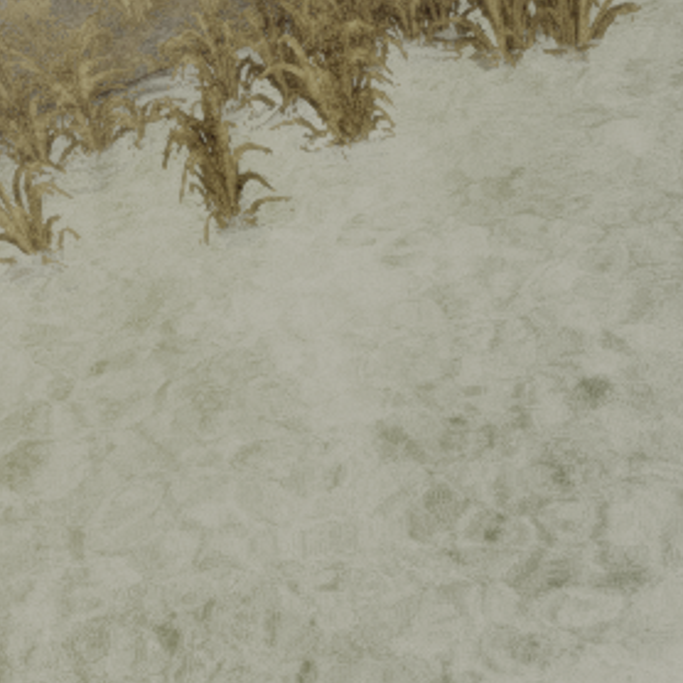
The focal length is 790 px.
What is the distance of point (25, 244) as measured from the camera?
6040 millimetres

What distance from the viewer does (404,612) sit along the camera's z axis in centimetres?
470

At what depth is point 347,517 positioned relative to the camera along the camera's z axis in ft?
16.7

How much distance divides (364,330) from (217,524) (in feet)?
5.85

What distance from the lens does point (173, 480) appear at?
5.38 m

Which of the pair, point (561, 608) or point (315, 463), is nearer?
point (561, 608)

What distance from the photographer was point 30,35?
774 cm

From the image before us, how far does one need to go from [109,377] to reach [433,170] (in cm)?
326

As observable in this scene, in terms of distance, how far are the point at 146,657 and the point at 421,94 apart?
5.47 meters

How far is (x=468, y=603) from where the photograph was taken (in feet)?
15.3

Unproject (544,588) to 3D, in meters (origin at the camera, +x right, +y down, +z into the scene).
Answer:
(1.01, 1.27, 4.65)

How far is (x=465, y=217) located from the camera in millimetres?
6492

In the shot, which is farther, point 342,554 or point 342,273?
point 342,273

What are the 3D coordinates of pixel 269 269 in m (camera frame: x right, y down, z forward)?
(-0.64, -0.63, 6.52)

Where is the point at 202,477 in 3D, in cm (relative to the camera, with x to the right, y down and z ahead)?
(-97, 89, 537)

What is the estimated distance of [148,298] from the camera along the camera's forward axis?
21.2 ft

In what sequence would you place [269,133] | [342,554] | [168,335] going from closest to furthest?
1. [342,554]
2. [168,335]
3. [269,133]

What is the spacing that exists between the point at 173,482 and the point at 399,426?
5.11 feet

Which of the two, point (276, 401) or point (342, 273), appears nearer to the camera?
point (276, 401)

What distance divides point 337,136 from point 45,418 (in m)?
3.18

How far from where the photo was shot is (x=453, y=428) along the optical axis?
5329 mm

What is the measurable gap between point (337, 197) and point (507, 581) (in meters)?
3.51

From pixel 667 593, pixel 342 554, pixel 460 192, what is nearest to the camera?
pixel 667 593
